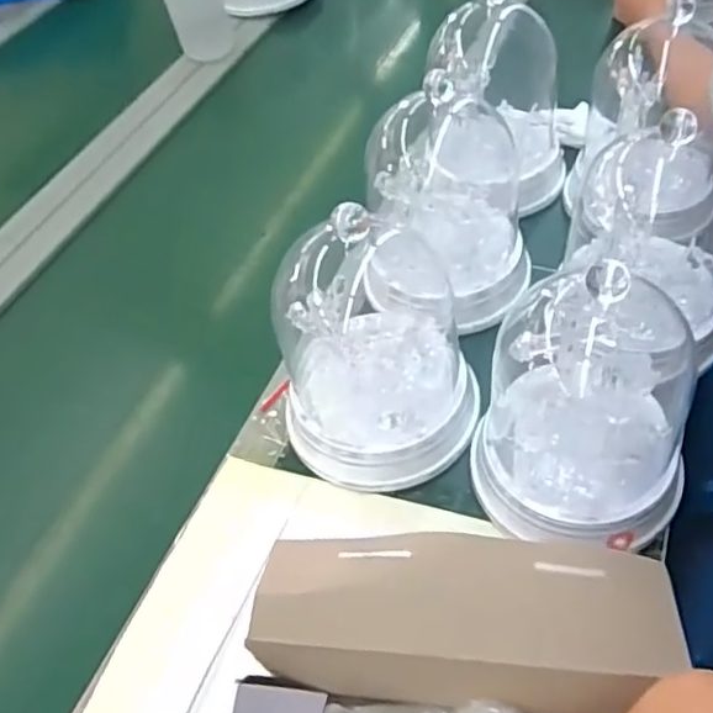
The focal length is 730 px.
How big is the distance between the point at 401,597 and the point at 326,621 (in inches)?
1.59

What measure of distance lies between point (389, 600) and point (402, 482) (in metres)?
0.171

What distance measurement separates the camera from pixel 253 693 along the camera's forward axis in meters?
0.368

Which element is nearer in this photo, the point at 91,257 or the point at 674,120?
the point at 674,120

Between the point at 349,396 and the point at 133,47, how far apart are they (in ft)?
3.402

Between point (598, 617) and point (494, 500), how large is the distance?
0.141 meters

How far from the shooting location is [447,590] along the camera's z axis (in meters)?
0.388

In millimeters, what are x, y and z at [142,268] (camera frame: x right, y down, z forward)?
(-282, -120, 1021)

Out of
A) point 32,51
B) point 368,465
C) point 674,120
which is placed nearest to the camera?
point 674,120

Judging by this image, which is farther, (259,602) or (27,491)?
(27,491)

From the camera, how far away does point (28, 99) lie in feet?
3.909

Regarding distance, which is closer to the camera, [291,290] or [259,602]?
[259,602]

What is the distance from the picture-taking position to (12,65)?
113.6 cm

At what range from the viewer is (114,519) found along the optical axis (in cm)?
138.7

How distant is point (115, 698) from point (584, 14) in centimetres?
103.1

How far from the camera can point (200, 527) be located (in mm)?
553

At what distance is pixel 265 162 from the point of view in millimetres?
1196

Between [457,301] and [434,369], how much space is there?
88 millimetres

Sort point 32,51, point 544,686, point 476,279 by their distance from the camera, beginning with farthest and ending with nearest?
point 32,51
point 476,279
point 544,686

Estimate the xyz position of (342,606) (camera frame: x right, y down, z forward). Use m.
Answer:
(-0.005, 0.129, 0.384)

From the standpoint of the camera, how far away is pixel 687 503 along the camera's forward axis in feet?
3.532

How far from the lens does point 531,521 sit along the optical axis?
49.4cm

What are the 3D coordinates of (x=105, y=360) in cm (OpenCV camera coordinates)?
(-33.5, 0.5, 103.8)
